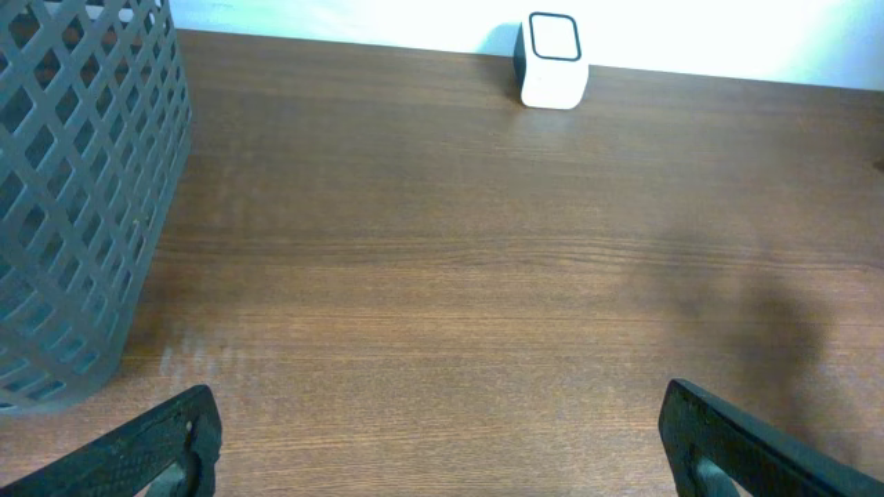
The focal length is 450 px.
Test item: indicate whether the basket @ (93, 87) is located left or right of the gripper.
Answer:
left
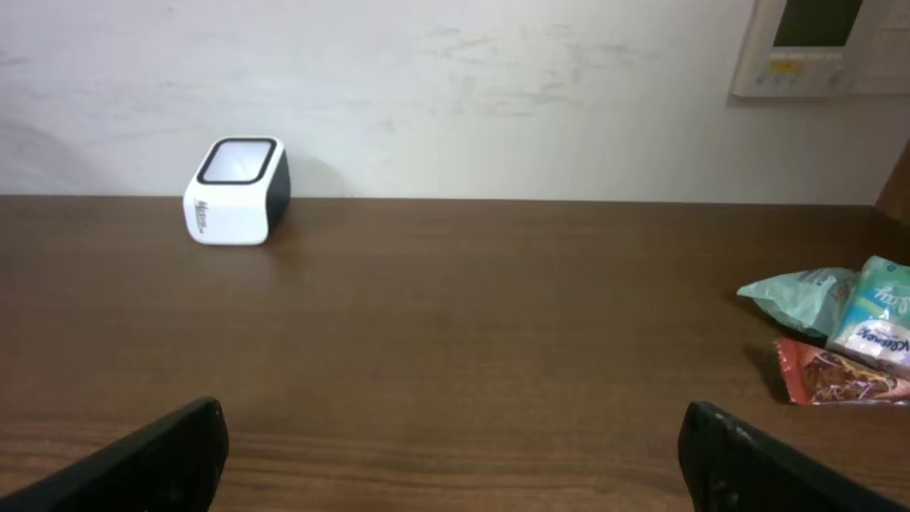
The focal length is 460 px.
Test item: indicate whether the pale green pouch @ (801, 297) is located left or right of the gripper.
Answer:
right
